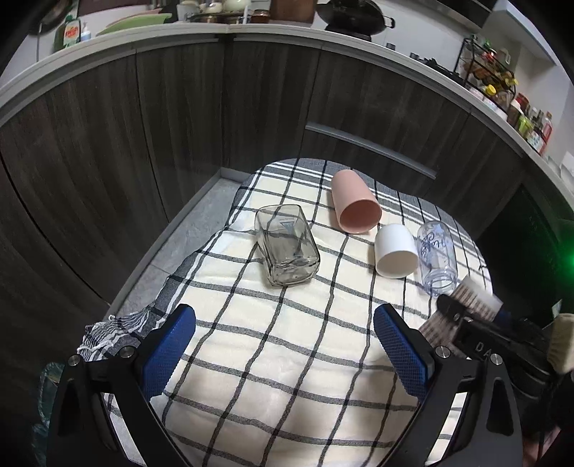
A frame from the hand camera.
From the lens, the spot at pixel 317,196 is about 405 millimeters away.
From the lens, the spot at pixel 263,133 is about 873 millimeters away.
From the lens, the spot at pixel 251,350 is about 224 millimeters away.
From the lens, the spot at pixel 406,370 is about 68 millimeters away.
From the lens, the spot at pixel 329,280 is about 298 millimeters away.
